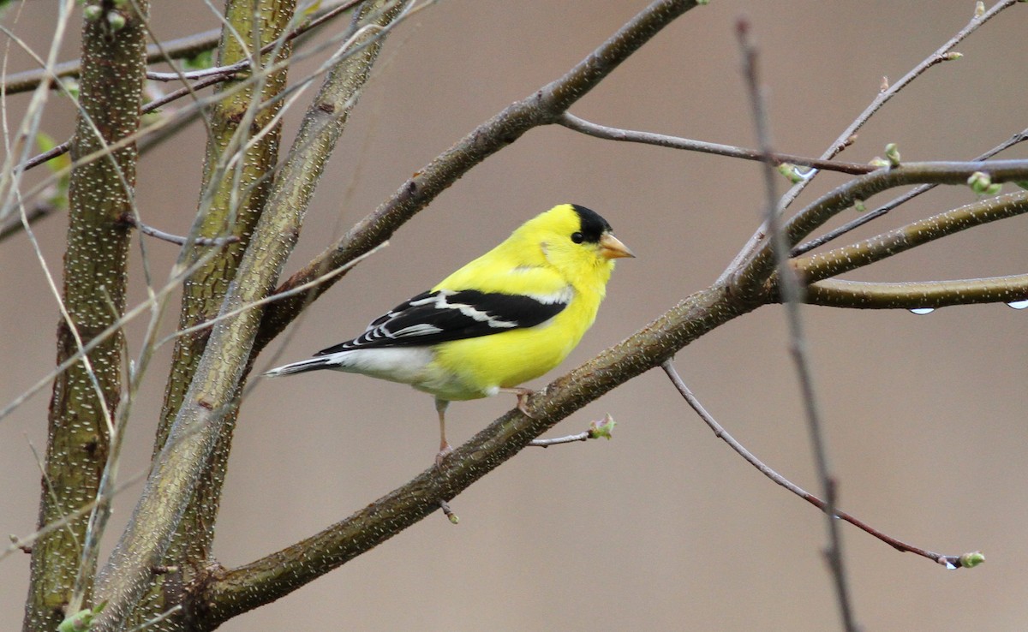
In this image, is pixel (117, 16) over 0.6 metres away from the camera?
no
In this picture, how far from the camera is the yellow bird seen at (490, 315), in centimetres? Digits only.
44.9
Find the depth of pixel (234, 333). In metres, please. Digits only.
0.335
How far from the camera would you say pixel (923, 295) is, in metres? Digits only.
0.324
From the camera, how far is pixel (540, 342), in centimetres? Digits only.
44.7
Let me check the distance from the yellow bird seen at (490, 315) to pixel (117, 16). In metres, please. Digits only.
0.181
